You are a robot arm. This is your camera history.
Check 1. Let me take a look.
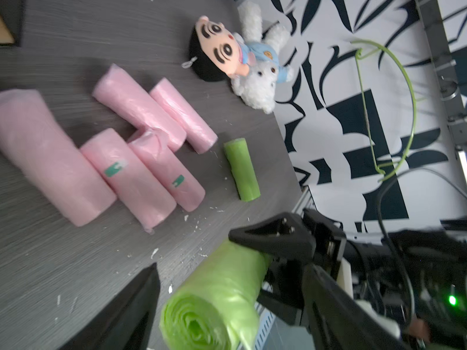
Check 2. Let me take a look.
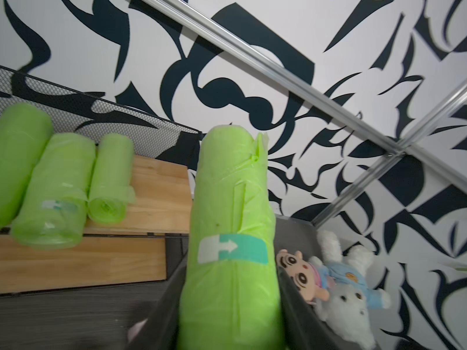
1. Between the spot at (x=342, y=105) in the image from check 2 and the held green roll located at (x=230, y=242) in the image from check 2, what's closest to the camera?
the held green roll located at (x=230, y=242) in the image from check 2
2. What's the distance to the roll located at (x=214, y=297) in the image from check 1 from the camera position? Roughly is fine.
5 in
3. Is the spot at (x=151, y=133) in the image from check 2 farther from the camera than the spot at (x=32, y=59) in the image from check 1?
yes
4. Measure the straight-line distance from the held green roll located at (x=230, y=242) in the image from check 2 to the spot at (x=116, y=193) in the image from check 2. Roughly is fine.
9 in
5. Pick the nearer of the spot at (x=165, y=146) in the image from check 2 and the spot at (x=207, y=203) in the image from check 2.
the spot at (x=207, y=203) in the image from check 2
